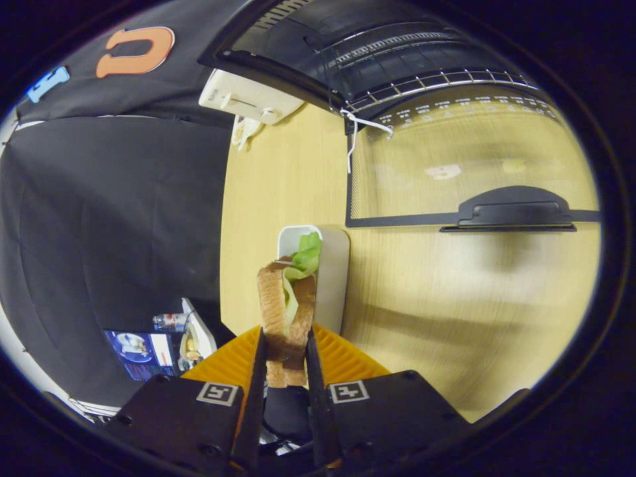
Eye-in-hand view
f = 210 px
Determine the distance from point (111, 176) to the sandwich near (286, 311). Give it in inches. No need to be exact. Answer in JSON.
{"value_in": 37}
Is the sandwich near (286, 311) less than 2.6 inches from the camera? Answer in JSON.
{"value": false}
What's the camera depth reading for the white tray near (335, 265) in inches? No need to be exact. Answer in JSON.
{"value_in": 8}
